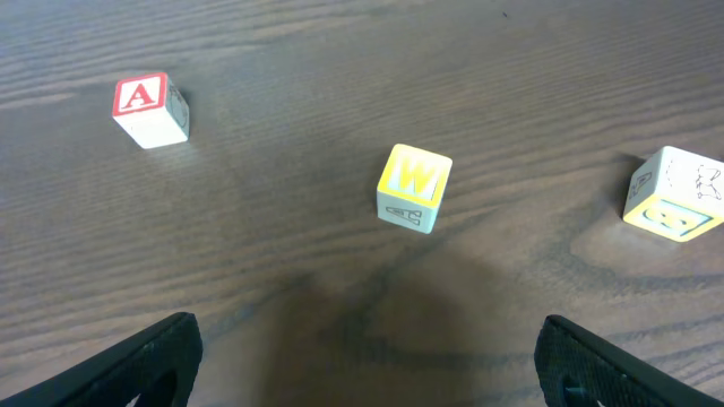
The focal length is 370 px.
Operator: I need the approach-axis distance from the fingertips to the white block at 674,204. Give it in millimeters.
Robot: 79 mm.
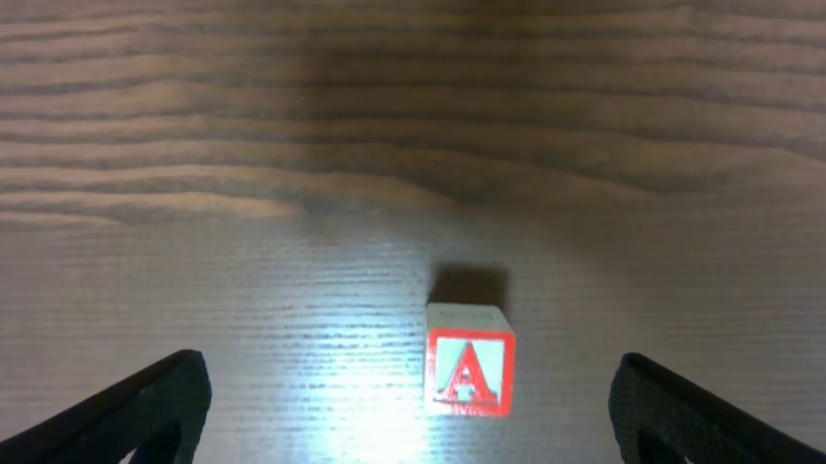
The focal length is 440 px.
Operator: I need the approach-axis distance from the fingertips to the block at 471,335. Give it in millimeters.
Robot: 43 mm.
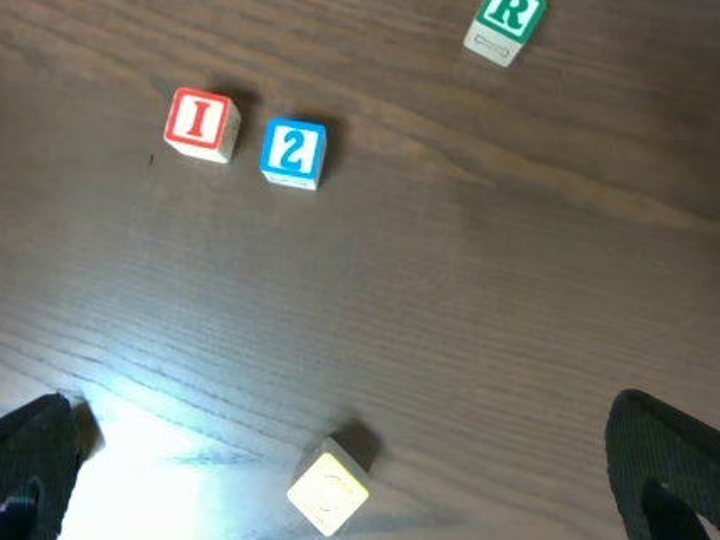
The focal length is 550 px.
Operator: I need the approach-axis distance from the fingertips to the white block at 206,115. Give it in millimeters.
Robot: 215 mm.
